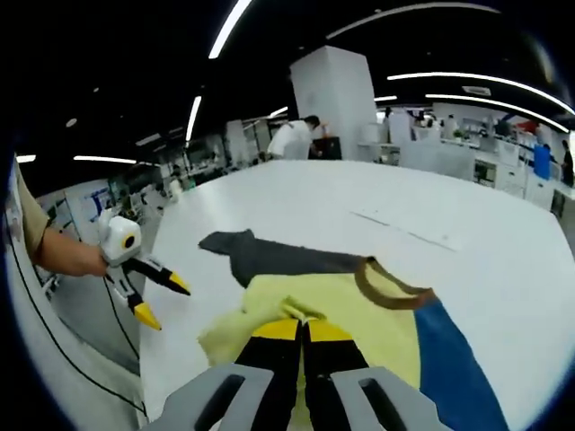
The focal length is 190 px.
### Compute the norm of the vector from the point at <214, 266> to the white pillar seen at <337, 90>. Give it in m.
3.038 m

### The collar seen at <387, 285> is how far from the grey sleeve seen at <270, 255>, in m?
0.230 m

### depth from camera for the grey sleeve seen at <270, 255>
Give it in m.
0.383 m

